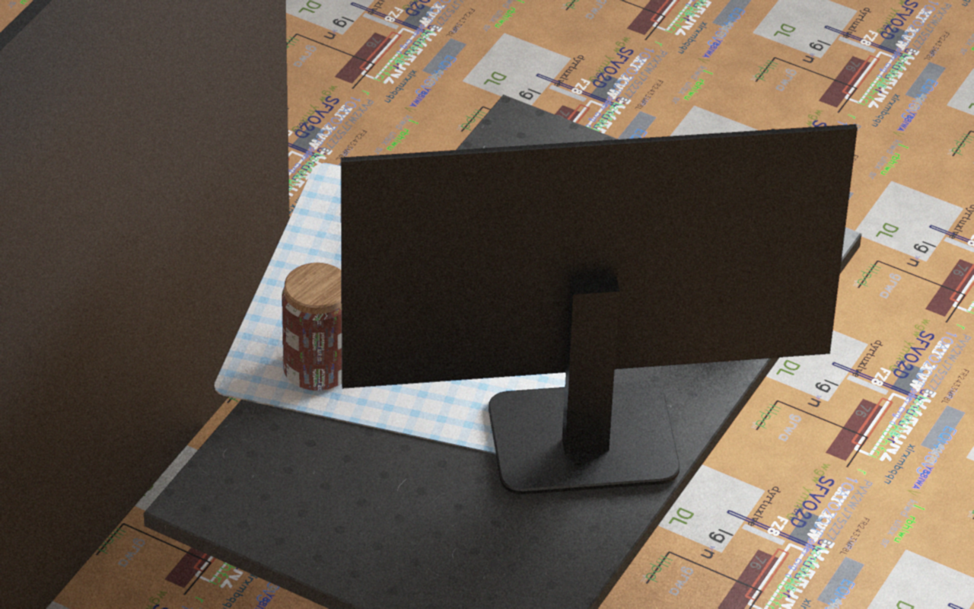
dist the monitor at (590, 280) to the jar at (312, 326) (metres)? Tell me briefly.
Straight line: 0.38 m.

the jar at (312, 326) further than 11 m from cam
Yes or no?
No

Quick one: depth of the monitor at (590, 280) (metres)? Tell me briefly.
That's 4.51 m.

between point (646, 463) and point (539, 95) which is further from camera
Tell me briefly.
Farther: point (539, 95)

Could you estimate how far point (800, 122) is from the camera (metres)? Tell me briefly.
6.08 m from the camera.

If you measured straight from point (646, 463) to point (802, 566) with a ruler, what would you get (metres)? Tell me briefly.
0.80 m or so.

